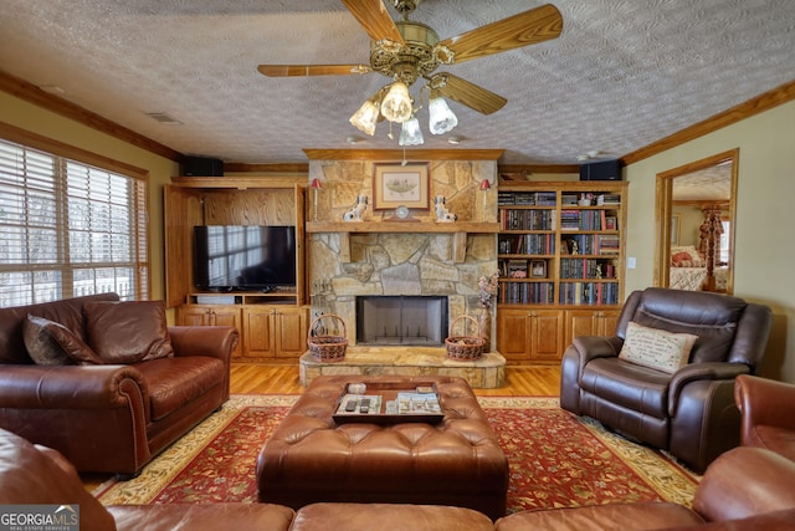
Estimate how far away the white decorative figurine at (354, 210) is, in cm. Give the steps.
Endpoints: (366, 195), (346, 221)
Physical size ≈ 35.9 cm
Apparent size = sqrt((366 - 346)^2 + (221 - 195)^2) = 33 px
Focal length ≈ 370 px
Depth = focal length * physical size / apparent size = 370 * 35.9 / 33 = 402.5 cm
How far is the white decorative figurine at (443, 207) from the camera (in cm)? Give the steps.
Endpoints: (442, 195), (442, 222)
Physical size ≈ 29.8 cm
Apparent size = 222 - 195 = 27 px
Depth = focal length * physical size / apparent size = 370 * 29.8 / 27 = 408.4 cm
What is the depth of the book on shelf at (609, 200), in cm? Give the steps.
Endpoints: (596, 200), (620, 199)
Physical size ≈ 29.6 cm
Apparent size = sqrt((620 - 596)^2 + (200 - 199)^2) = 24 px
Depth = focal length * physical size / apparent size = 370 * 29.6 / 24 = 456.3 cm
